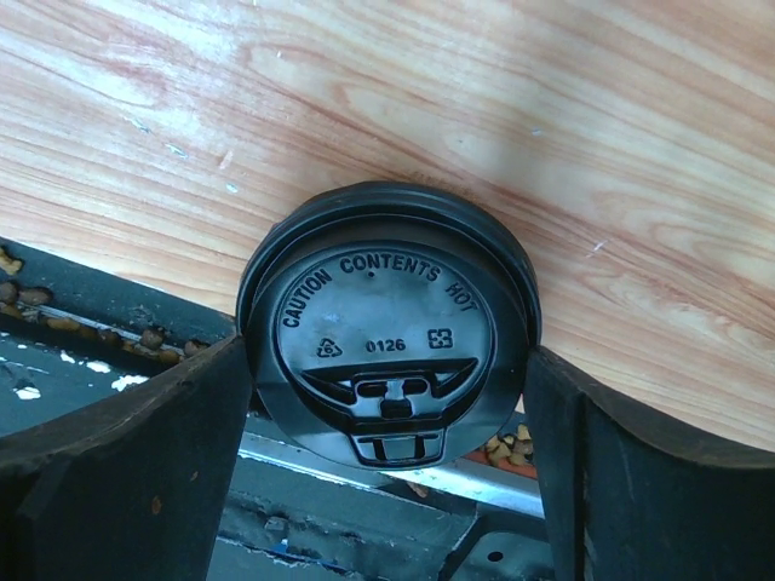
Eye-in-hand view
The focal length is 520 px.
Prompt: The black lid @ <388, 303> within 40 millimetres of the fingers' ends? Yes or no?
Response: yes

